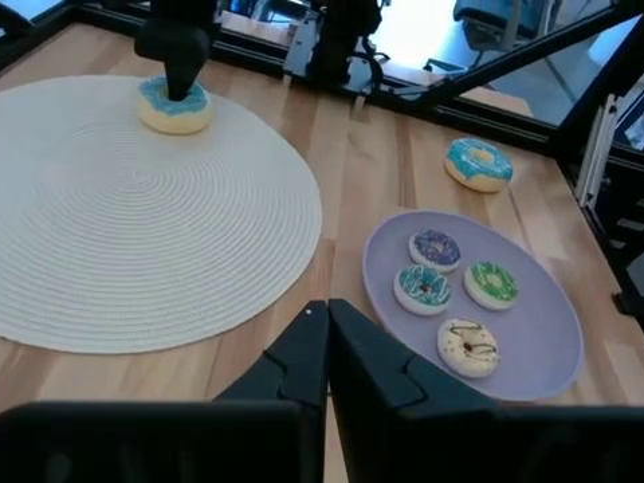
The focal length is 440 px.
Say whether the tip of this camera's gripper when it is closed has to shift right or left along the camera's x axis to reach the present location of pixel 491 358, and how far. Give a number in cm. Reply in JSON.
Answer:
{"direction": "right", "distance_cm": 12.7}

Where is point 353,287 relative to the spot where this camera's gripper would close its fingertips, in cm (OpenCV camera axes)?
(2.5, 2.0, 27.1)

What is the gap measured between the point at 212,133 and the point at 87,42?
0.24 m

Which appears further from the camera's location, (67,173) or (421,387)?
(67,173)

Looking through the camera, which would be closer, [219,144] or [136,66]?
[219,144]

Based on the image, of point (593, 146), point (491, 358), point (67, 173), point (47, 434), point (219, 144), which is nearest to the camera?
point (47, 434)

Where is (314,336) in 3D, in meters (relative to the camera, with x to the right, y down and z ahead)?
(-0.002, 0.018, 0.082)

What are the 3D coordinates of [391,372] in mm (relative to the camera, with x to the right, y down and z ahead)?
(11, 21, 69)

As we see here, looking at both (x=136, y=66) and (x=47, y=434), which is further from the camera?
(x=136, y=66)

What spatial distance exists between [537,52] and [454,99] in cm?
12.8

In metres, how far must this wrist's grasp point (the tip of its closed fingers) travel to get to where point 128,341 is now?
0.23

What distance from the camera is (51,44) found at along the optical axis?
0.53m

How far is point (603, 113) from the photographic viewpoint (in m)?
0.61

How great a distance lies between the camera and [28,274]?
30.0cm

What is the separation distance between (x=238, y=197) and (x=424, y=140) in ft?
1.01

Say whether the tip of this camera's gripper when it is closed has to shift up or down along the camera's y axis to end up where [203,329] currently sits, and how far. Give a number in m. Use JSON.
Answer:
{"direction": "down", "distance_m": 0.044}

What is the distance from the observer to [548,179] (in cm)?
62.5

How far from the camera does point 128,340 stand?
0.29 metres

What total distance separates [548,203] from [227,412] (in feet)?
2.03

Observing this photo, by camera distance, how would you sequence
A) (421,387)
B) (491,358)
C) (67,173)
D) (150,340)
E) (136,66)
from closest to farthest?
(421,387) < (150,340) < (491,358) < (67,173) < (136,66)

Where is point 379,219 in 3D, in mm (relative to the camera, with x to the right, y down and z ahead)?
(58, -23, 458)

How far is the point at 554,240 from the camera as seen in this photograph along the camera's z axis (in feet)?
1.70

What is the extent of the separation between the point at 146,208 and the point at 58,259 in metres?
0.09

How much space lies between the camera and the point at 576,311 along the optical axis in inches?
17.32

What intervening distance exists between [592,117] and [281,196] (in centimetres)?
47.1

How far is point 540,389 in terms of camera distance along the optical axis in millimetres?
337

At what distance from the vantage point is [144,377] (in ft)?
0.90
